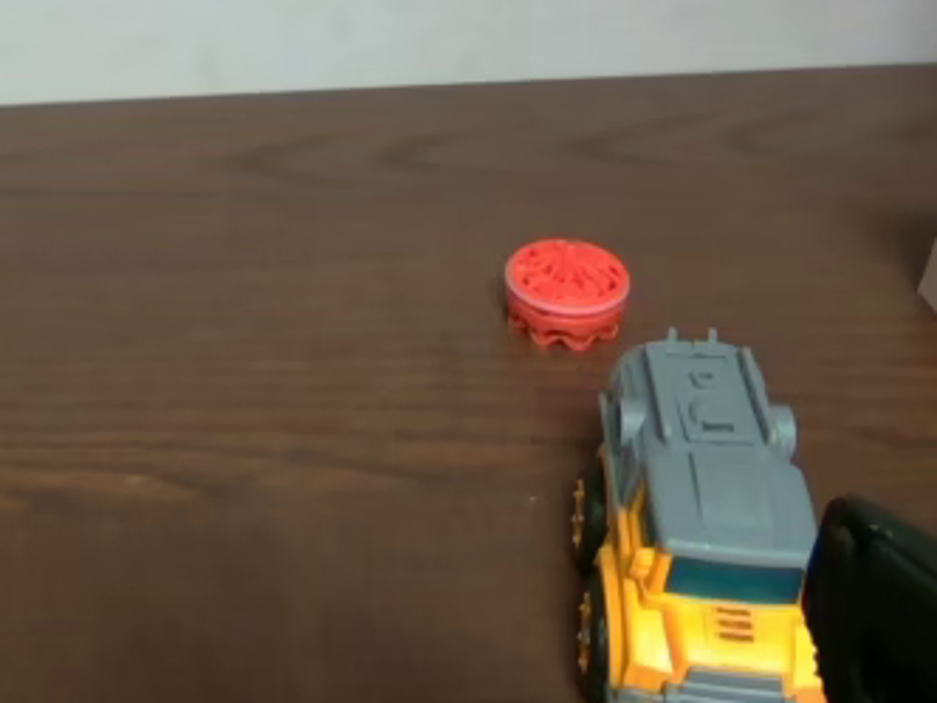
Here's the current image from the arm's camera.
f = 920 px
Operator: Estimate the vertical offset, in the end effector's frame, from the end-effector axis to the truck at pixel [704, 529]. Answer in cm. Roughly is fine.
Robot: down by 9
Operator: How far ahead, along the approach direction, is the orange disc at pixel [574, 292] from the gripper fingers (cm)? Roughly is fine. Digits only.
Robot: 26
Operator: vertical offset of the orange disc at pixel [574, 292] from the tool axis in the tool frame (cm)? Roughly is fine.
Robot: down by 12
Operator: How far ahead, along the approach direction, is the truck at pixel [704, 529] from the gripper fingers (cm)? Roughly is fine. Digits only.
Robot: 9
